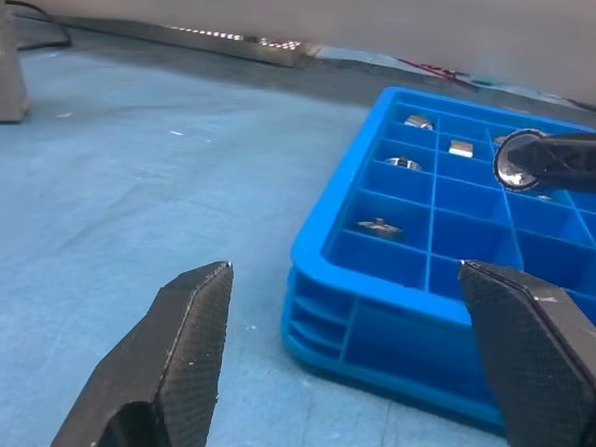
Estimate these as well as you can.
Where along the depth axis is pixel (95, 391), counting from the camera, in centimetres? 6.1 centimetres
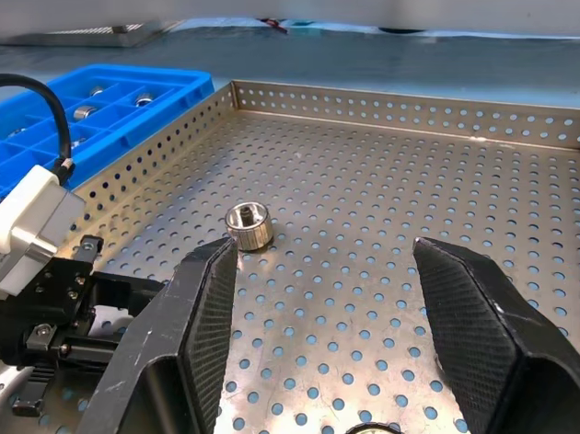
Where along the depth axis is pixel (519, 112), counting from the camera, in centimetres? 35.1 centimetres
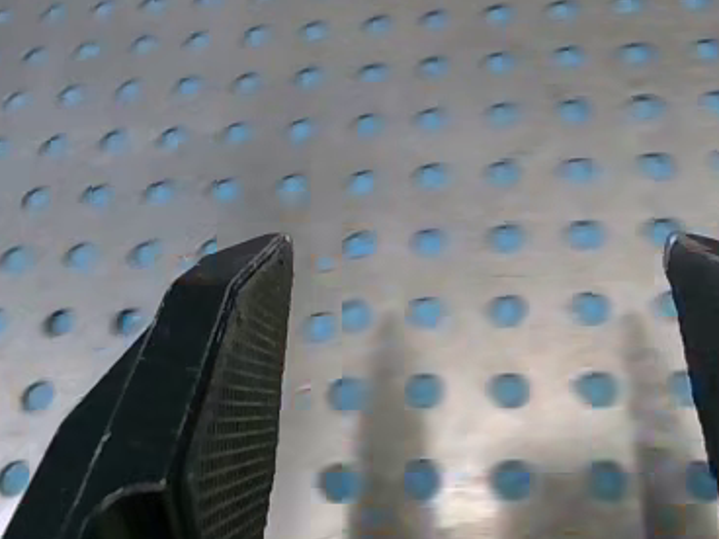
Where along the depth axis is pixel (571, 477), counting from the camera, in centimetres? 13.4 centimetres
